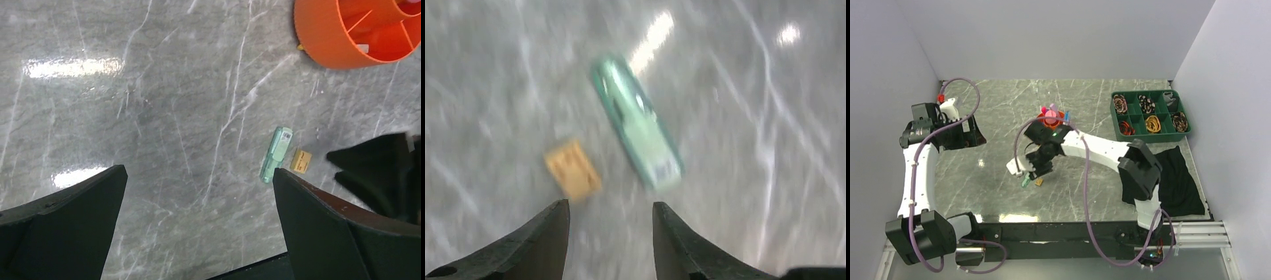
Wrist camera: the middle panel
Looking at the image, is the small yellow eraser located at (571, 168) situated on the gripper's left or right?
Left.
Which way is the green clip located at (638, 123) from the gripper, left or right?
Right.
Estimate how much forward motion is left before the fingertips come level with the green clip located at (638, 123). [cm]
6.8 centimetres.
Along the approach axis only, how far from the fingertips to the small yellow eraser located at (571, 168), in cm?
4.9 centimetres.
